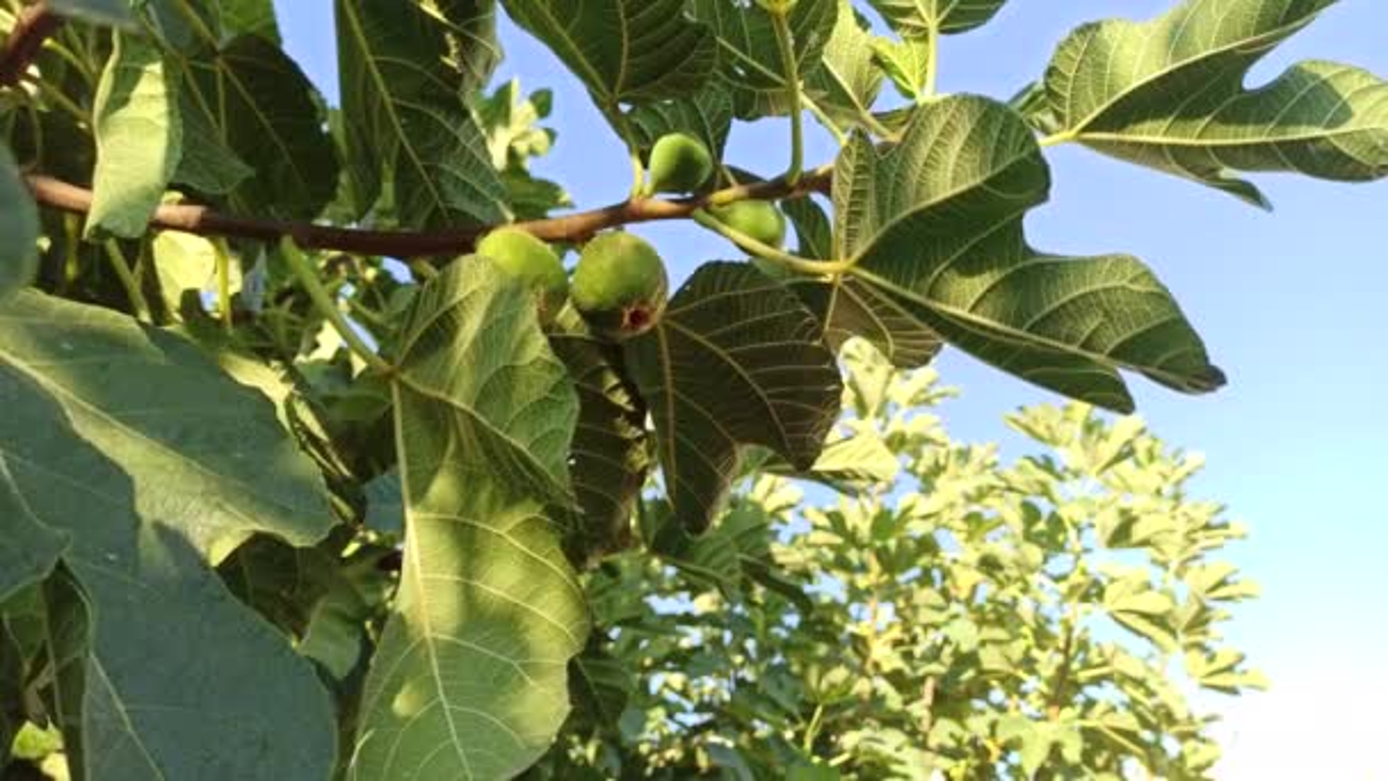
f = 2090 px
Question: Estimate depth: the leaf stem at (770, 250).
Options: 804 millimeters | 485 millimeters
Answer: 804 millimeters

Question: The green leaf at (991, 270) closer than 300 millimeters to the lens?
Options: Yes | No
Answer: No

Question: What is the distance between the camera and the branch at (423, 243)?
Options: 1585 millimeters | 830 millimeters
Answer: 830 millimeters

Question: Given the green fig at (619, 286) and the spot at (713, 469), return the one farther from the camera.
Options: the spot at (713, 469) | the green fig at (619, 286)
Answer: the spot at (713, 469)

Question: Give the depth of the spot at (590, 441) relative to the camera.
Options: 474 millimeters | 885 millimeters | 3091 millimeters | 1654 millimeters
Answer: 885 millimeters

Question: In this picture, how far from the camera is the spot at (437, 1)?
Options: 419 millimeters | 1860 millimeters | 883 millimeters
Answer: 883 millimeters

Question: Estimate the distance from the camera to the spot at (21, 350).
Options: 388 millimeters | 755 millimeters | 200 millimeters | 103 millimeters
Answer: 755 millimeters

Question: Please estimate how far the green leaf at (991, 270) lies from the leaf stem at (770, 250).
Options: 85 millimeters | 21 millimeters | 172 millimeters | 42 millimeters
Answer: 85 millimeters

